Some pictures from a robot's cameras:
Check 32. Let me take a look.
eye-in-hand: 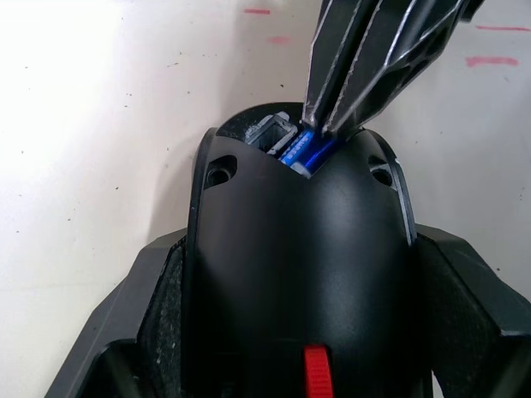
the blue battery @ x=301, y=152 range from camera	8.7 centimeters.
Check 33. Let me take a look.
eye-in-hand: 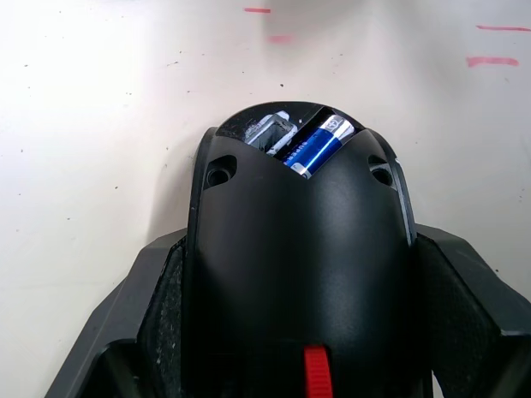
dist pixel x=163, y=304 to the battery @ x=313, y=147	5.6 centimeters.
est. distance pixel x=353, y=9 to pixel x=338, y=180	10.7 centimeters.
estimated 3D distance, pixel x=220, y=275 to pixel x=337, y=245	2.8 centimeters.
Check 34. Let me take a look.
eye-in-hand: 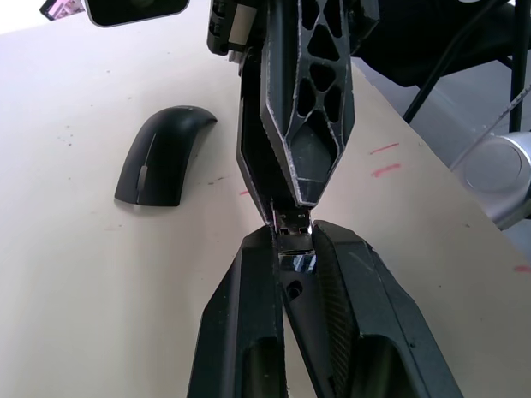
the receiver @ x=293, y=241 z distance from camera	10.4 centimeters.
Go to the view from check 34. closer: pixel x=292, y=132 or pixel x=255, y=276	Pixel x=255, y=276.
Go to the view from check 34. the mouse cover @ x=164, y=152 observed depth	25.9 centimeters.
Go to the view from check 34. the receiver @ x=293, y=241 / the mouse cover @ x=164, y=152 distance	18.3 centimeters.
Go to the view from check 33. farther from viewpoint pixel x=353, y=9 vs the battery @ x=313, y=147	Pixel x=353, y=9.
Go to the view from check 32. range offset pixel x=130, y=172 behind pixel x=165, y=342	5.4 centimeters.
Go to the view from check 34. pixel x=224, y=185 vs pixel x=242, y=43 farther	Pixel x=224, y=185.
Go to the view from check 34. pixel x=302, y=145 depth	9.6 centimeters.
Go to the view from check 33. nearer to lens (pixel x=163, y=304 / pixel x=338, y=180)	Pixel x=163, y=304.
